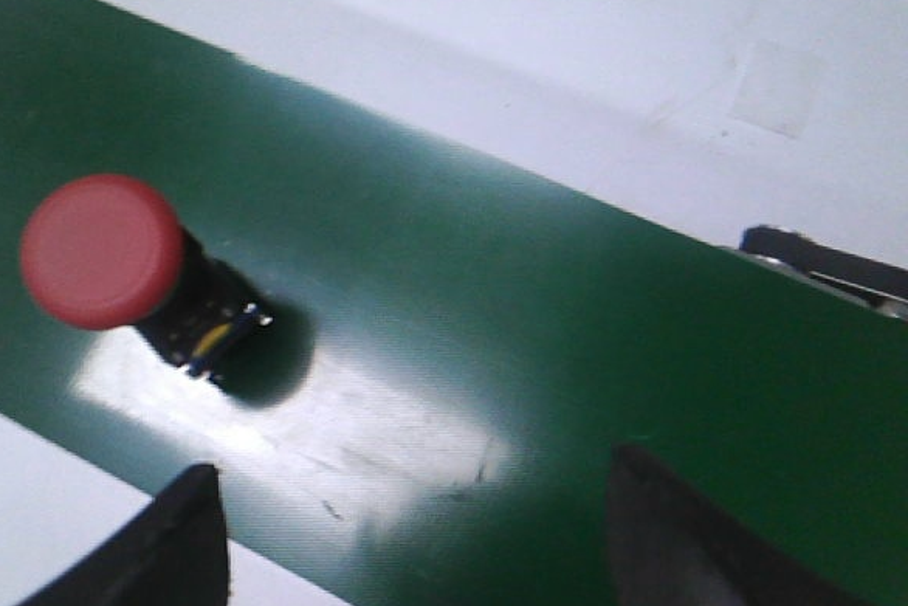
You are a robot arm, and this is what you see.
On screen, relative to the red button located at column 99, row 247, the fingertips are lower.
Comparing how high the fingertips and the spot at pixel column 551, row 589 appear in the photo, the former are higher.
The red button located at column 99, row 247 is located 10 centimeters from the end effector's fingertips.
